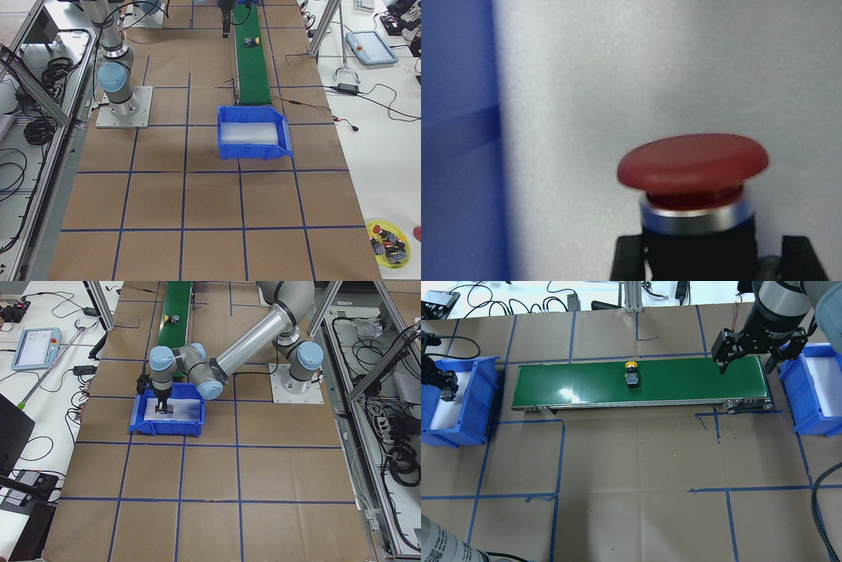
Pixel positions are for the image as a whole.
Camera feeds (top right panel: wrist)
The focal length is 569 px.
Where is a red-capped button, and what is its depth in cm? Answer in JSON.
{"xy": [692, 166], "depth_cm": 15.0}
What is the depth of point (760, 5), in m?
0.193
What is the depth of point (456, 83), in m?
0.171
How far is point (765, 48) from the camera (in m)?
0.194
